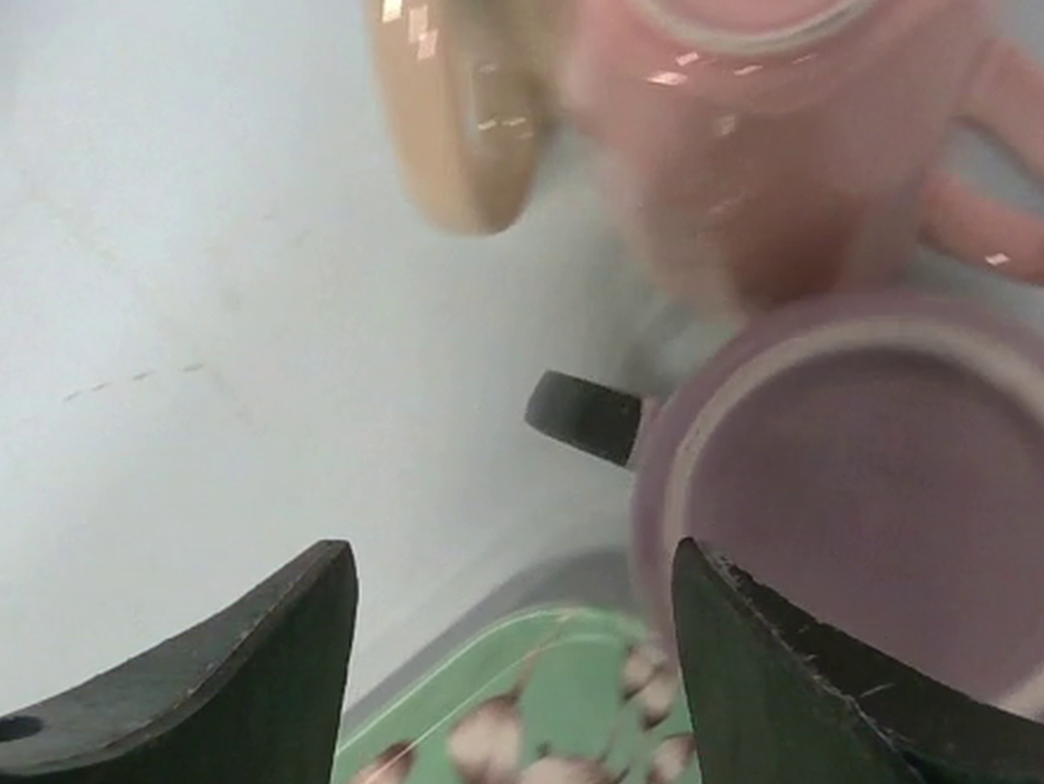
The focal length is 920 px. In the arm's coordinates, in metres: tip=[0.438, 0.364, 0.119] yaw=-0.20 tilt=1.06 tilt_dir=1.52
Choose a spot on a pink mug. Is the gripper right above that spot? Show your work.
Pink mug: at (782, 45)
Going straight down, the gripper lands at: (613, 572)
Gap right in the image ≈ 0.046 m
Gap up in the image ≈ 0.074 m
Image right, in the arm's axes = (cos(yaw), sin(yaw)) = (cos(-0.20), sin(-0.20)) = (0.980, -0.199)
Image up, in the arm's axes = (-sin(yaw), cos(yaw)) = (0.199, 0.980)
Move = gap right · image right + gap up · image up = 0.046 · (0.980, -0.199) + 0.074 · (0.199, 0.980) = (0.060, 0.063) m
Goal = tip + move = (0.438, 0.364) + (0.060, 0.063) = (0.498, 0.427) m
Length of the move = √(0.060² + 0.063²) = 0.087 m
Lined up (within 0.02 m)? 0.087 ≥ 0.02, so no
